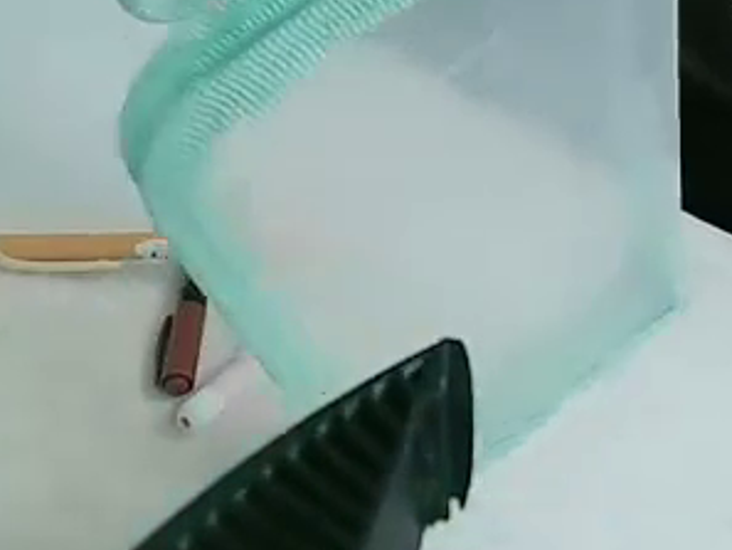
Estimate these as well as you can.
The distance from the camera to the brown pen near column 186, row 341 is 41.9 cm.
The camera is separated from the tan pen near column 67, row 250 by 44.4 cm.
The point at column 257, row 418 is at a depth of 40.8 cm.
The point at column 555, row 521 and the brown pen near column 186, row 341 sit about 14.7 cm from each other.
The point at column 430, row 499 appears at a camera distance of 12.7 cm.
